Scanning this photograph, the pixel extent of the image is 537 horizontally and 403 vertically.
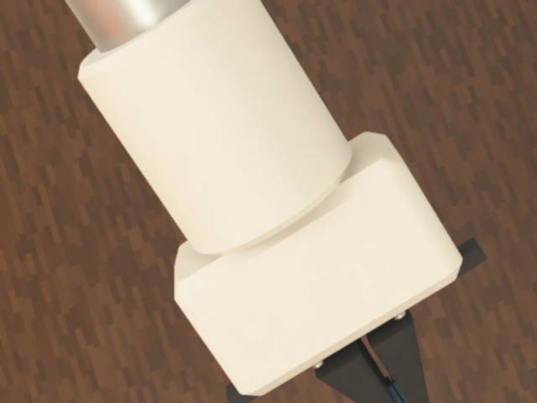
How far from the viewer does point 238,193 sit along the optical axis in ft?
1.34

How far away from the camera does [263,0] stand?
1641mm

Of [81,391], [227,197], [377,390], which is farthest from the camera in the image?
[81,391]

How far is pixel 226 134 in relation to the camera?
403 mm

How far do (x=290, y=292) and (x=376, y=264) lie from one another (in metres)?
0.03

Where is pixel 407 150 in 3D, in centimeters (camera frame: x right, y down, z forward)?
(17.8, -6.5, 159.3)

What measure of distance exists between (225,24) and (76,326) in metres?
1.18

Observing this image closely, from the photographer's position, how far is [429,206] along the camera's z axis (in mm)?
429

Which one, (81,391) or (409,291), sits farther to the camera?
(81,391)

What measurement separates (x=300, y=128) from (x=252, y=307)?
2.56 inches

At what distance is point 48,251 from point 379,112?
458 mm

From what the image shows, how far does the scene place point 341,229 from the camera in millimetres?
424

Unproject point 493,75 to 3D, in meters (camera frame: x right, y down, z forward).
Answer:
(0.292, -0.163, 1.616)

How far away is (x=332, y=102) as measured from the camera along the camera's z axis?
5.276 feet

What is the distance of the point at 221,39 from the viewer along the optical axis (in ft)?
1.31

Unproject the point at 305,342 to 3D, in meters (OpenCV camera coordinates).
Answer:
(0.013, 0.049, 0.435)

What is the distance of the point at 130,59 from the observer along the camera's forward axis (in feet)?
1.30

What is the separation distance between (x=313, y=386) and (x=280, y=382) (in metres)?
1.10

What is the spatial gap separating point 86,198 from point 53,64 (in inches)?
7.33

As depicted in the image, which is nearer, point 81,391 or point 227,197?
point 227,197

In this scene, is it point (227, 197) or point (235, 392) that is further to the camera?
point (235, 392)

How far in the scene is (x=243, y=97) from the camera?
40.3 centimetres

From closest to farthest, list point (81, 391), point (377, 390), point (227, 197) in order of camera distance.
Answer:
point (227, 197)
point (377, 390)
point (81, 391)
